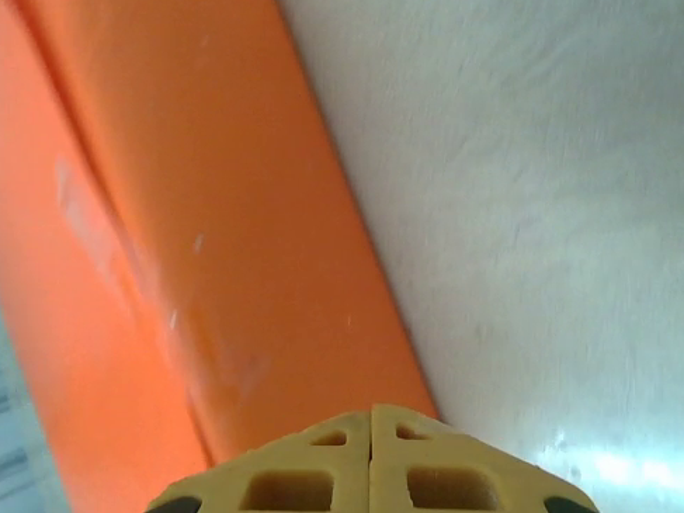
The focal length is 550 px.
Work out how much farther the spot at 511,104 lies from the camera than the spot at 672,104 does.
approx. 2.4 cm
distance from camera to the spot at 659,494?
approx. 13.0 cm
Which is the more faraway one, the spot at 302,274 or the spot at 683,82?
the spot at 302,274
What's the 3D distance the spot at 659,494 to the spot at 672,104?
approx. 9.1 cm
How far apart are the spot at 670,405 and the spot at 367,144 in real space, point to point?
approx. 10.6 cm
